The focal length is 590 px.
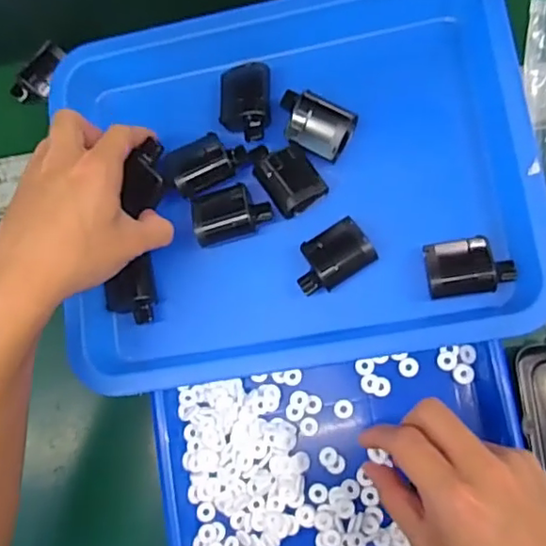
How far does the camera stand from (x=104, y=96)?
0.464m

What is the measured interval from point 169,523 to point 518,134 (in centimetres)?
35.6

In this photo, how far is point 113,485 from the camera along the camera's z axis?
1.536 feet

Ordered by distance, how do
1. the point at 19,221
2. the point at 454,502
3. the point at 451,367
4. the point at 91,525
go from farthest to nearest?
the point at 91,525 → the point at 451,367 → the point at 19,221 → the point at 454,502

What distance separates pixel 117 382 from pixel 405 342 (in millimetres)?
204

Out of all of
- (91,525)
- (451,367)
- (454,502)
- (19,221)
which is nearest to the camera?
(454,502)

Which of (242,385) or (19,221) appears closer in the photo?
(19,221)

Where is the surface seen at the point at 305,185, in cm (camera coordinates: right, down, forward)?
(2.3, -6.0, 41.0)

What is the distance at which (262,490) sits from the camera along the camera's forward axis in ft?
1.353

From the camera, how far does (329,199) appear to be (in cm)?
42.7

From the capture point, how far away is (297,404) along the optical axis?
0.424m

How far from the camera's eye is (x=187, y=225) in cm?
42.4

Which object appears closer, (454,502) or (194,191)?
(454,502)

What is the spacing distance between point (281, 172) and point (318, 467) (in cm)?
21.1

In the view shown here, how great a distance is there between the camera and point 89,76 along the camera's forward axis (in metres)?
0.454

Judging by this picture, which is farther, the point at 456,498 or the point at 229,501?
the point at 229,501

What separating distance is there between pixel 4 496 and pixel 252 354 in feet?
0.594

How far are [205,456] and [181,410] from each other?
0.038 m

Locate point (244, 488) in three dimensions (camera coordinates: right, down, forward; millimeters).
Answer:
(-21, 156, 416)

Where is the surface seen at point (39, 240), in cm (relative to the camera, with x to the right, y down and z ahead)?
(-13.2, -1.8, 33.8)

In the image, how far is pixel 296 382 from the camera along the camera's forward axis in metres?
0.428

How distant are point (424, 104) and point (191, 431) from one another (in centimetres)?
29.5

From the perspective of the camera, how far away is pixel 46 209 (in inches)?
13.55
